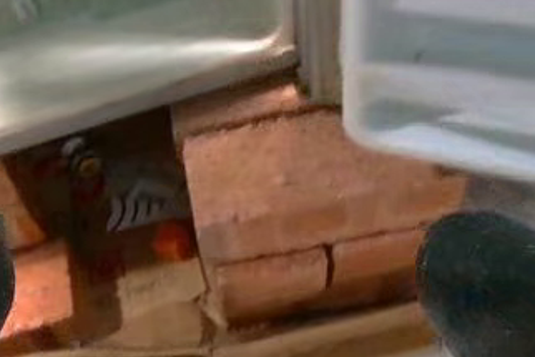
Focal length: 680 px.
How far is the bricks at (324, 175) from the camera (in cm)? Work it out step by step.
True size ≈ 10.7 cm
Edge pixels: (312, 112), (337, 241)
Size in pixels = sqrt((337 - 312)^2 + (241 - 112)^2) = 131 px
Depth = focal length * true size / size in pixels = 680 * 10.7 / 131 = 55.5 cm
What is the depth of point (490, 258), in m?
0.085
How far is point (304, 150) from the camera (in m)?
0.538
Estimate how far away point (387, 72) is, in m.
0.367
